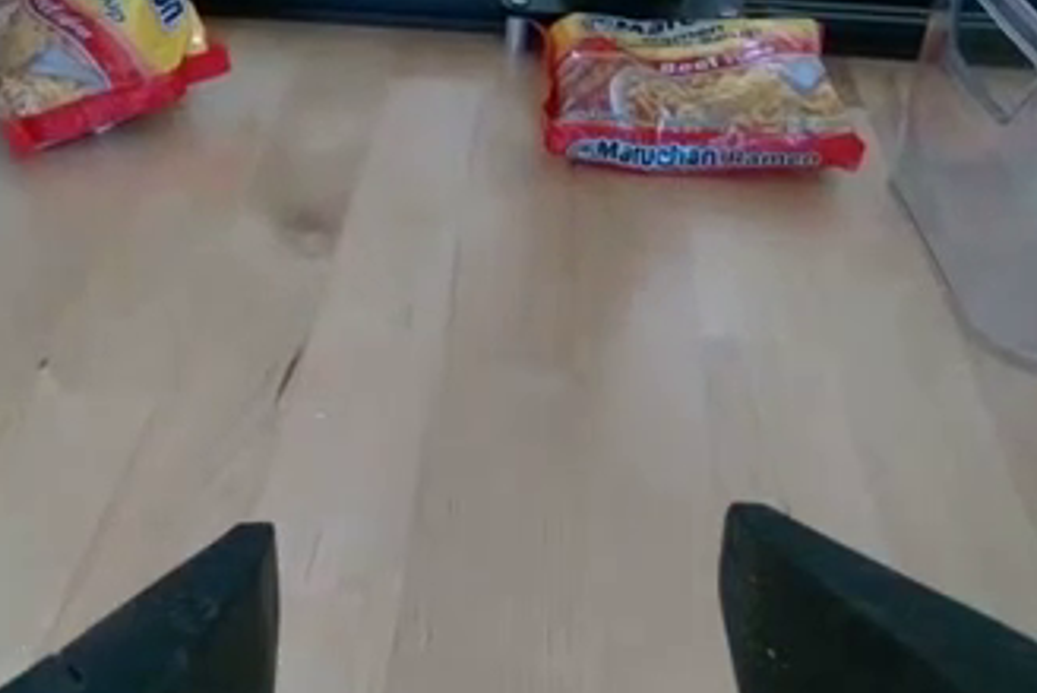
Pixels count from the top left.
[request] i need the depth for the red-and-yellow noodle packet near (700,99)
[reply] About 44.6 cm.
